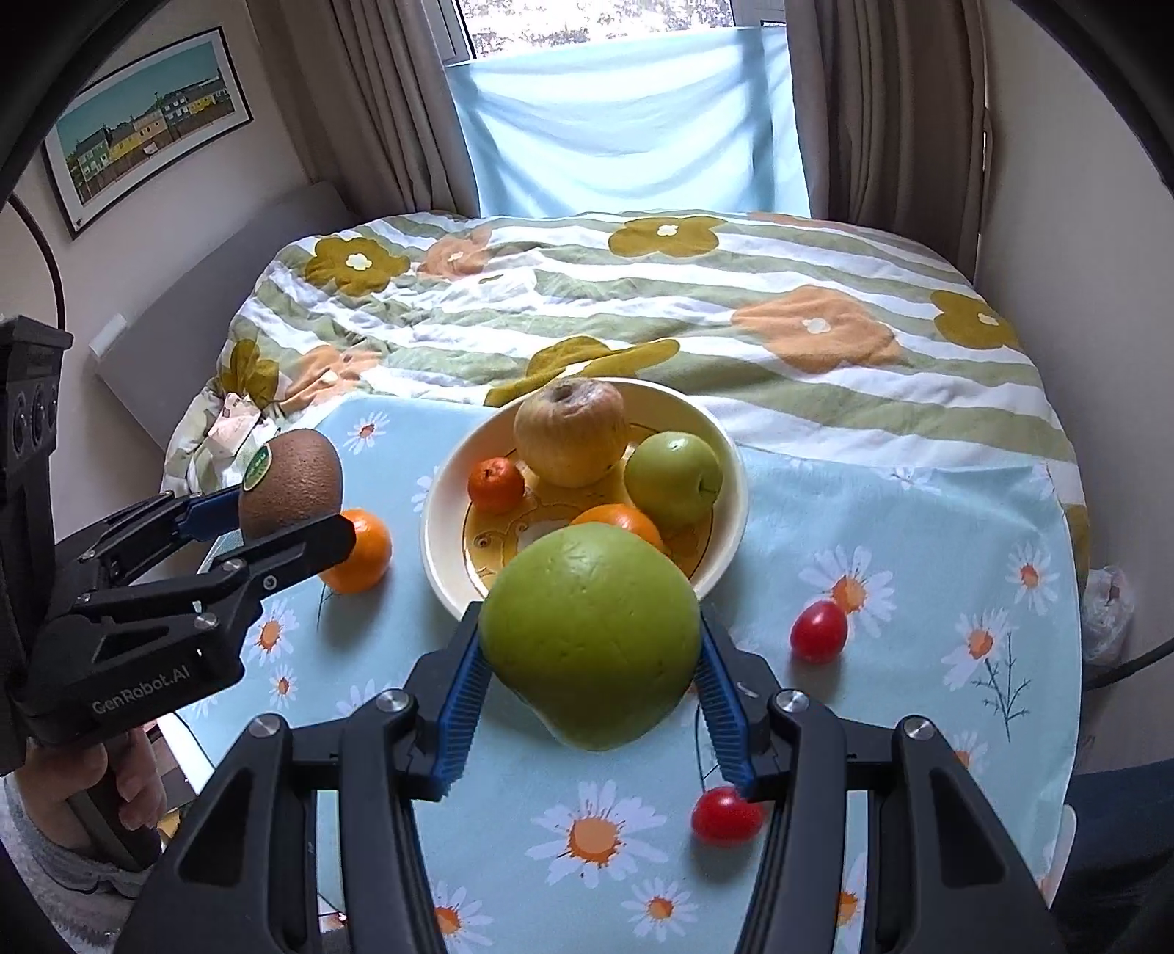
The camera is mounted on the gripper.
Operator: Where along the depth axis is the small green apple at (672,478), counting from the camera?
[a] 23.7 centimetres
[b] 12.6 centimetres
[c] 6.7 centimetres
Robot: [a]
Operator: Compute the norm of the vector from the flowered striped quilt at (661,309) to the yellow apple at (569,430).
[a] 92.4 centimetres
[b] 59.2 centimetres
Robot: [b]
Operator: The small tangerine at (496,485) — how wide is it in reality?
[a] 2.3 centimetres
[b] 3.8 centimetres
Robot: [b]
Operator: Jaw opening for the yellow apple at (569,430)?
[a] 7.1 centimetres
[b] 12.8 centimetres
Robot: [a]
Operator: The daisy tablecloth at (918,529) and the large green apple at (591,635): which is further from the camera?
[a] the daisy tablecloth
[b] the large green apple
Robot: [a]
Operator: Which is the closer of the two, the small tangerine at (496,485) or the flowered striped quilt at (661,309)?
[a] the small tangerine
[b] the flowered striped quilt
Robot: [a]
Operator: The small green apple at (672,478) and the daisy tablecloth at (918,529): distance?
[a] 4.2 centimetres
[b] 17.3 centimetres
[c] 8.5 centimetres
[d] 35.1 centimetres
Robot: [b]
